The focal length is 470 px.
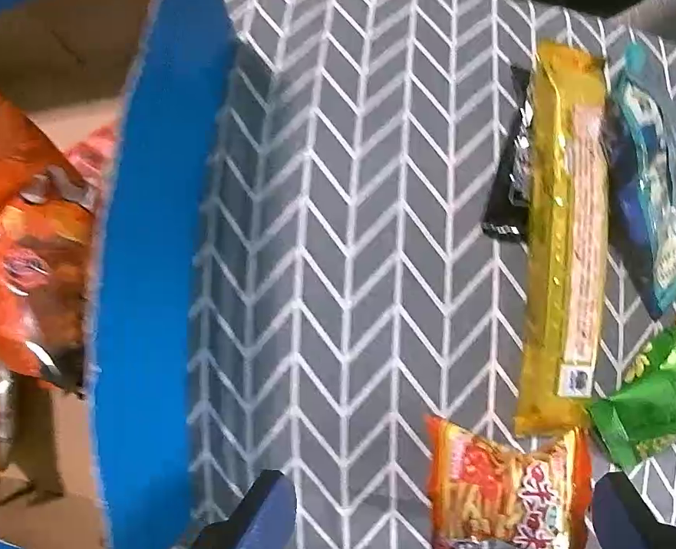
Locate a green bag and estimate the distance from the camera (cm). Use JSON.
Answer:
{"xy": [675, 372], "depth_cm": 19.5}

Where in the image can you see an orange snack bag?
[15,249]

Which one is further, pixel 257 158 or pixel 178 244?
pixel 257 158

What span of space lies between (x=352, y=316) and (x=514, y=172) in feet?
0.39

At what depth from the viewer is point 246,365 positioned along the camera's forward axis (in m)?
0.25

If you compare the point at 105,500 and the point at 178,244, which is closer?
the point at 105,500

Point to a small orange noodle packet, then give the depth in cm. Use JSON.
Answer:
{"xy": [506, 494], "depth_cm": 19.0}

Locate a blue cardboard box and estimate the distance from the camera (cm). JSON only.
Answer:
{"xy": [161, 264], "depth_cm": 21.1}

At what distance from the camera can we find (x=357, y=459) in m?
0.24

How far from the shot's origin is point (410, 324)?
0.821 ft

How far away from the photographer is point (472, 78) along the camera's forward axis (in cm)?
26.9

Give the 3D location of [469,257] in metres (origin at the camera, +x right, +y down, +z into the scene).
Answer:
(0.072, -0.010, 0.253)

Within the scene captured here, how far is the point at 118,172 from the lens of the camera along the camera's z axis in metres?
0.16

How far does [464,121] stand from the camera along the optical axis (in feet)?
0.87

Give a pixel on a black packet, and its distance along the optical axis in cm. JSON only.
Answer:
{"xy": [514, 172], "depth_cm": 24.4}

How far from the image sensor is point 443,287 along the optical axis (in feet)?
0.83

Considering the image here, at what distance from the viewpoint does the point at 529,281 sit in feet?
0.76

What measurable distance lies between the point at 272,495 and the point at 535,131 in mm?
221

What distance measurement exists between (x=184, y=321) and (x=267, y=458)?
0.286 ft

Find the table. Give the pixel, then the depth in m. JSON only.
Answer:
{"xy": [368, 218], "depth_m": 0.260}

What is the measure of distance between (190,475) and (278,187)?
0.17 m

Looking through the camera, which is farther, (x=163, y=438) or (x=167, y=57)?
(x=163, y=438)

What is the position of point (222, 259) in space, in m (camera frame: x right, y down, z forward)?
(-0.066, -0.010, 0.261)
